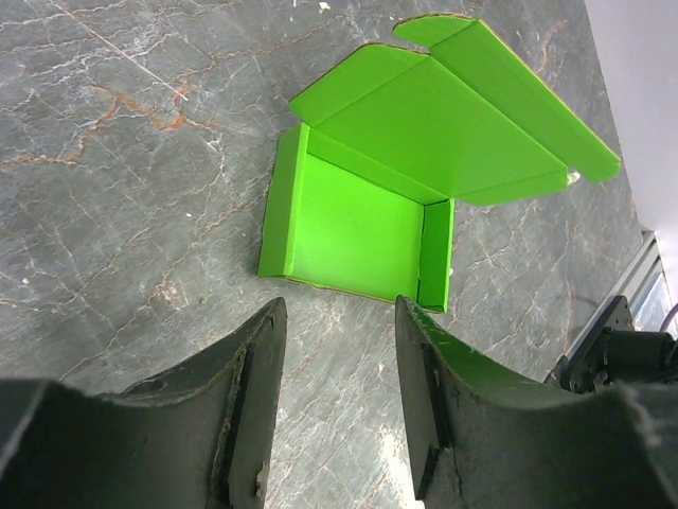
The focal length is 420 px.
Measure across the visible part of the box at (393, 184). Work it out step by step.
True size ≈ 13.5 cm
Edge pixels: (279, 276), (533, 73)
Size in pixels = sqrt((533 - 279)^2 + (276 - 73)^2) = 325 px
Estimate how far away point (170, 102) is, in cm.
19.6
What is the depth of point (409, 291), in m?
0.285
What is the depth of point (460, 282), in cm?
32.4
